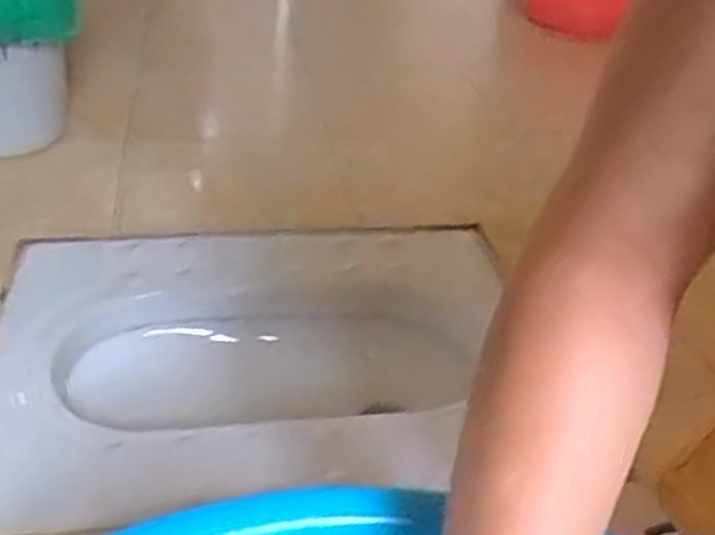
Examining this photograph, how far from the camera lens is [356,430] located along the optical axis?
692 mm

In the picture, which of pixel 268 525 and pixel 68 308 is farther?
pixel 68 308

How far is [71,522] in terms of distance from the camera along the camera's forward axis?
0.594m

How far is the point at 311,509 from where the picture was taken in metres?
0.400

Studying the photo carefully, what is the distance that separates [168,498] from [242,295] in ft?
1.021

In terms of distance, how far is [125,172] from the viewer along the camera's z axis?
3.812 ft

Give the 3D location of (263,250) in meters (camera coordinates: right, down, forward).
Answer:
(-0.111, -0.020, 0.927)

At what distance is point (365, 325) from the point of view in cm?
90.1

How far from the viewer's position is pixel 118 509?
0.610 meters

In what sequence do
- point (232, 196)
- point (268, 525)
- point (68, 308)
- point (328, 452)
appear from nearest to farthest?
point (268, 525) < point (328, 452) < point (68, 308) < point (232, 196)

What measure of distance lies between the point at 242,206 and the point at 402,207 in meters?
0.742

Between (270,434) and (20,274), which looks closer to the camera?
(270,434)

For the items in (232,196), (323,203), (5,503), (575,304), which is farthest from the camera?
(323,203)

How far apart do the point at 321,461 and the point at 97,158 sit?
663mm

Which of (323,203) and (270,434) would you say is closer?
(270,434)

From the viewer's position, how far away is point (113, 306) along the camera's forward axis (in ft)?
2.771

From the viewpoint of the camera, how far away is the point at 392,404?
0.898m

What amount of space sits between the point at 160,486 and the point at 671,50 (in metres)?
0.514

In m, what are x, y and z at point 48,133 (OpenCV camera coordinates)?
(-0.544, -0.237, 1.379)

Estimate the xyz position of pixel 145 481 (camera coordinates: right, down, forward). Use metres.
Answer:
(-0.172, 0.174, 0.634)

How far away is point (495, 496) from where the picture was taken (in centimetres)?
29.7

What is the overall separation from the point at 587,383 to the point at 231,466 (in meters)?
0.419
